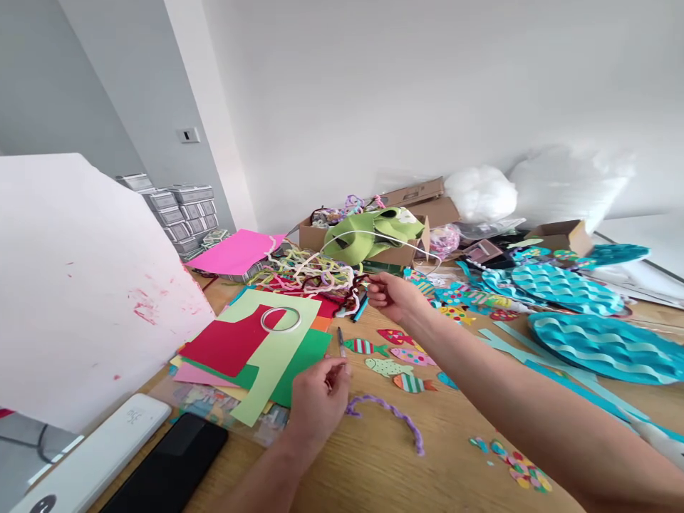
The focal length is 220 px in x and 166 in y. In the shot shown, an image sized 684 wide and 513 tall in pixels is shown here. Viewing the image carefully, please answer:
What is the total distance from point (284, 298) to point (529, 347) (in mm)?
496

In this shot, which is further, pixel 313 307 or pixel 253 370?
pixel 313 307

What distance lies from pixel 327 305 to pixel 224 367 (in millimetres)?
257

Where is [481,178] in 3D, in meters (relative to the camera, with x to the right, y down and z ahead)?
(0.472, -0.361, 0.864)

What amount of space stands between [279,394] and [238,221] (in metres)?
1.19

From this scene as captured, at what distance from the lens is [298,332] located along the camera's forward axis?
44.1 cm

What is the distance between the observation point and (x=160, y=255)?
0.31m

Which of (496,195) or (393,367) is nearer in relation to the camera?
(393,367)

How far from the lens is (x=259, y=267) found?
0.62m

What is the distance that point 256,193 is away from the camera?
4.227 ft

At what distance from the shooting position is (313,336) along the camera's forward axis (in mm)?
436

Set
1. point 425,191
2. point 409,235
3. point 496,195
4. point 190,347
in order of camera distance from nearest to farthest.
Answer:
point 190,347 < point 409,235 < point 496,195 < point 425,191

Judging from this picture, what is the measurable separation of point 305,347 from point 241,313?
190mm

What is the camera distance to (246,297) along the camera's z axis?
542mm

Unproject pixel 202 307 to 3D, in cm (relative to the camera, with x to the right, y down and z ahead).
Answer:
(-28.9, 14.0, 42.4)

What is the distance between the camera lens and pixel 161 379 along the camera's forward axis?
13.24 inches

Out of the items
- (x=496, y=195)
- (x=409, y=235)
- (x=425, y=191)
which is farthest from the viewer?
(x=425, y=191)

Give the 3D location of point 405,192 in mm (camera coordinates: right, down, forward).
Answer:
(259, -362, 1001)

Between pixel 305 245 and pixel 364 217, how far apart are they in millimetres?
226

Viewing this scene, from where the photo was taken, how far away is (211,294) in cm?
56.6

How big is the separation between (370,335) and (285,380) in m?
0.20

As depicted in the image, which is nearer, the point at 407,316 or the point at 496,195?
the point at 407,316

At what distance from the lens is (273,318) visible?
0.47 meters
